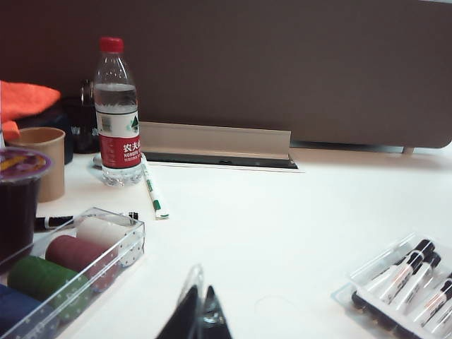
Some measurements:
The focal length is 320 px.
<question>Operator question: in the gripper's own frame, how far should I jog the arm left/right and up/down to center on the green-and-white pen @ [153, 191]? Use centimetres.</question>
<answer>left by 11.9 centimetres, then down by 19.8 centimetres</answer>
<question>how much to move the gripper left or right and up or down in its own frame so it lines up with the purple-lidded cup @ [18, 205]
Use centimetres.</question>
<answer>left by 19.5 centimetres, then down by 9.7 centimetres</answer>
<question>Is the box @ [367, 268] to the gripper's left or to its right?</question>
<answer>right</answer>
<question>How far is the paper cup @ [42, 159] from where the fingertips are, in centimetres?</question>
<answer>30.3 centimetres</answer>
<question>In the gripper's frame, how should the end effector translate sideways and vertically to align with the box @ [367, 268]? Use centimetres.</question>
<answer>right by 16.4 centimetres, then down by 20.0 centimetres</answer>
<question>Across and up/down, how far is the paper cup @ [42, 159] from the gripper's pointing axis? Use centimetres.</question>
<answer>left by 18.7 centimetres, then down by 7.1 centimetres</answer>
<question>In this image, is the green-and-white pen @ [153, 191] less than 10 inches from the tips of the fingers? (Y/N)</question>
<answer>N</answer>
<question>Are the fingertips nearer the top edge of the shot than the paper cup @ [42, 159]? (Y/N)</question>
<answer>N</answer>
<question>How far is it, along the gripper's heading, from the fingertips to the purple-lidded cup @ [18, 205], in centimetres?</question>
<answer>18.4 centimetres</answer>
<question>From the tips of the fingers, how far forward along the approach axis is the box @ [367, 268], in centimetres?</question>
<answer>20.7 centimetres</answer>
